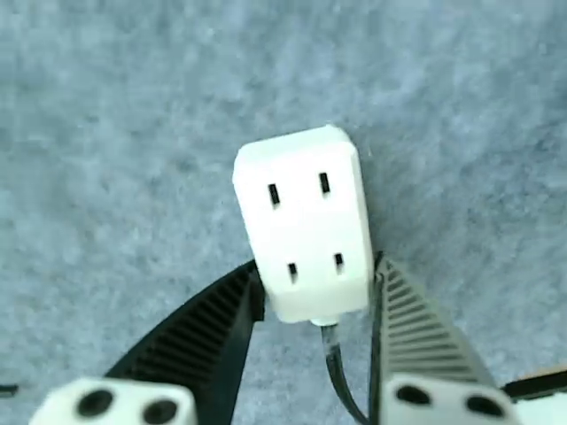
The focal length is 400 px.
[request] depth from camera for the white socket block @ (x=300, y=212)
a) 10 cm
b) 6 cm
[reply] a) 10 cm
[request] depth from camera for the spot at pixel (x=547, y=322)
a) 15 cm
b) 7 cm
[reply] a) 15 cm
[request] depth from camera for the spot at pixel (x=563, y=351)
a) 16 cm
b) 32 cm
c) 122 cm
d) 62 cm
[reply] a) 16 cm
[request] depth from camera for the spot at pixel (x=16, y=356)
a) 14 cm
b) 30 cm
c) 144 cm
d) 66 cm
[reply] a) 14 cm
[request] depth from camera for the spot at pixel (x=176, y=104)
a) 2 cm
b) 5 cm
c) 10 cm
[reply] c) 10 cm
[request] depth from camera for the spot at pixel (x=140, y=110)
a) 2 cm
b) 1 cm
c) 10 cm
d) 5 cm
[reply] c) 10 cm
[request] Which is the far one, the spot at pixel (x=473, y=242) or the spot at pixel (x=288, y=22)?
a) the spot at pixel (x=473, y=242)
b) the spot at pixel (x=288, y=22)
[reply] a) the spot at pixel (x=473, y=242)
